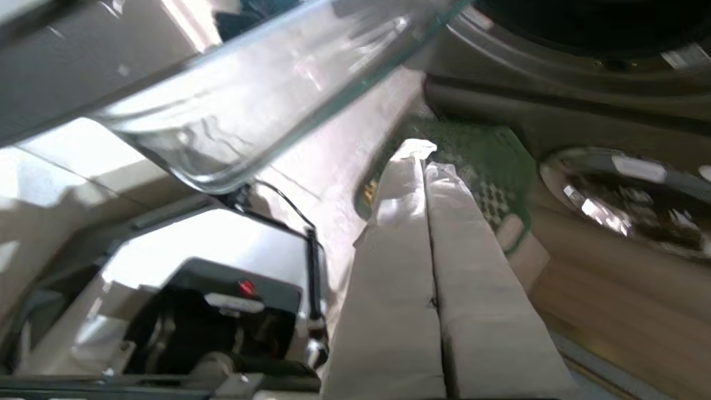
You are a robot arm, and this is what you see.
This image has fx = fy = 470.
What is the distance between the camera and the point at (143, 364)? [inches] A rough figure will do. -> 32
The point at (56, 291) and the point at (164, 358): which is further from the camera? -> point at (164, 358)
Looking at this photo, what's the depth of the point at (572, 228)? [inches] A rough figure will do. -> 68
Can you tell how far the point at (598, 106) is from the camera? [inches] A rough figure will do. -> 35
As seen in the photo, which lies farther from the camera: the point at (557, 215) or the point at (588, 125)? -> point at (557, 215)
Give me the direct distance from the point at (56, 291) to the point at (143, 364). [inches] A rough figure will do. -> 8
Straight-line distance, the point at (588, 125) to the point at (557, 215)? [inches] A rough figure will do. -> 32
